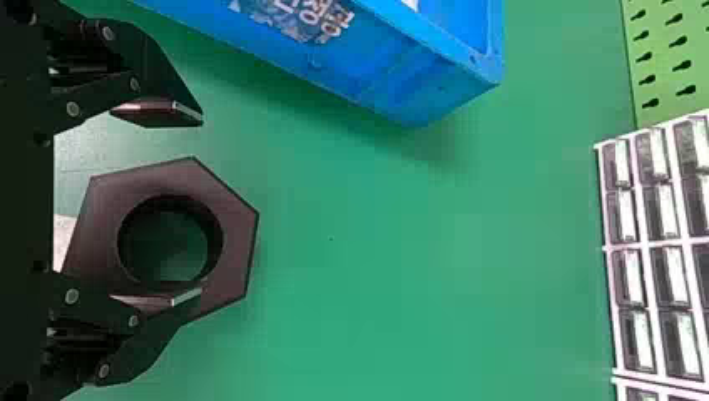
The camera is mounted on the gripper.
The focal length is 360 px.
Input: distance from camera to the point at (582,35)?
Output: 61.1 cm
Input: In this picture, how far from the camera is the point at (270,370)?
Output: 24.6 cm
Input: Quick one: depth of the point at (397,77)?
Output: 29.1 cm
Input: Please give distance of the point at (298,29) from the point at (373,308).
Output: 22.4 cm
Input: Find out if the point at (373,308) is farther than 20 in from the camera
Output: no
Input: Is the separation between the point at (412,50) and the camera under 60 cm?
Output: yes
